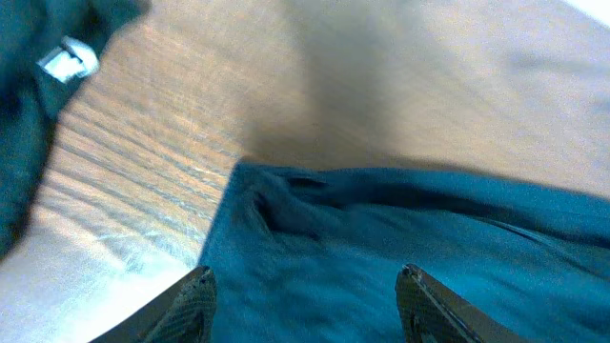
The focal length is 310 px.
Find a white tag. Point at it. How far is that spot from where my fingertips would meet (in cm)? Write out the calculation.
Where the fingertips would meet: at (304, 282), depth ≈ 9.5 cm
White tag: at (70, 61), depth ≈ 17.5 cm
Ahead = object depth - fingertip depth = 17.5 - 9.5 = 8.0 cm
Right of the fingertips ≈ -13.5 cm
Down from the fingertips ≈ -9.7 cm
Straight-line distance = √(ahead² + right² + down²) = √(8.0² + (-13.5)² + (-9.7)²) = 18.4 cm
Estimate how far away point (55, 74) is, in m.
0.171
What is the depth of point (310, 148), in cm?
20.7
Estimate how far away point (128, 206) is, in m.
0.178
